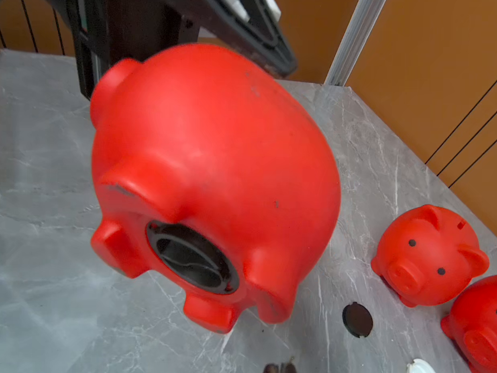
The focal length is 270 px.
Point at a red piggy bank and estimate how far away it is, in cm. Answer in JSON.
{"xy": [215, 175], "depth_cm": 8.5}
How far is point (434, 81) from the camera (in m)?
0.583
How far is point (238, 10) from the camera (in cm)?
11.5
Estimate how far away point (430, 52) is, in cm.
57.9
